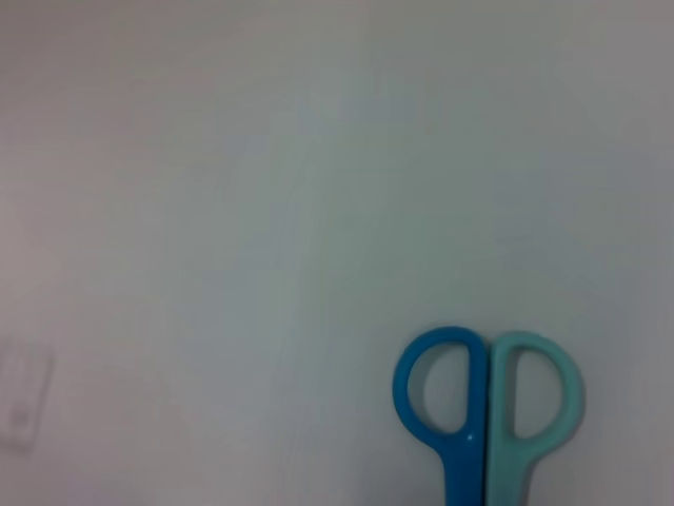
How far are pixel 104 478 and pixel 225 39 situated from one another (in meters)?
0.139

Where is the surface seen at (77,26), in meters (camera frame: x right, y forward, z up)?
(-0.079, 0.203, 0.072)

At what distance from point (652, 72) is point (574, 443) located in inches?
4.49

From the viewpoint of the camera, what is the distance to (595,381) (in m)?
0.189

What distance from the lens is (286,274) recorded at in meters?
0.196

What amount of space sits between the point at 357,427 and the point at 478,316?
1.93 inches

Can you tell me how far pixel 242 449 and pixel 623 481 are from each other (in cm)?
11.1

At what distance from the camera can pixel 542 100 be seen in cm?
19.7

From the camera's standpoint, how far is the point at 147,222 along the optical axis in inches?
7.81

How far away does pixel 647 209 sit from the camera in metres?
0.194

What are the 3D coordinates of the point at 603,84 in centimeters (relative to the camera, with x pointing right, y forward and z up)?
(8.3, 19.7, 5.2)

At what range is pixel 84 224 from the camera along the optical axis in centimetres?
19.9

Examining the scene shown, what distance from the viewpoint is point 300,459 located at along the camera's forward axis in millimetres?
192

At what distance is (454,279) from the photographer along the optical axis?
19.4cm

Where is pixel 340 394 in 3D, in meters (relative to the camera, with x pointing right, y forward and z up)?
(0.003, 0.193, -0.042)

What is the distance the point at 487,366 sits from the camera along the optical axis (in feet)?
0.610

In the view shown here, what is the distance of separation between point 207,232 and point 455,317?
0.262 ft

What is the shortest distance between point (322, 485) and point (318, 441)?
0.013 m
